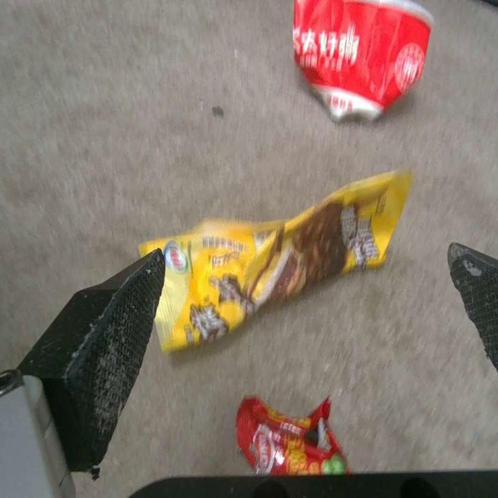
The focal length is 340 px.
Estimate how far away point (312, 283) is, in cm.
24.7
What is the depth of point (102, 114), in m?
0.310
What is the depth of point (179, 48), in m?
0.388
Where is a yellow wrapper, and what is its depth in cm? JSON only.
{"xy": [276, 259], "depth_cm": 23.7}
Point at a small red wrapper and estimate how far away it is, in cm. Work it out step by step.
Location: (286, 438)
Edge pixels: (236, 436), (335, 436)
Size in pixels = 335 - 236 = 99 px
Physical size ~ 5.7 cm
Distance from the camera = focal length * physical size / size in pixels = 340 * 5.7 / 99 = 19.6 cm
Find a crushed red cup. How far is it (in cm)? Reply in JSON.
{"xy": [359, 51], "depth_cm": 36.6}
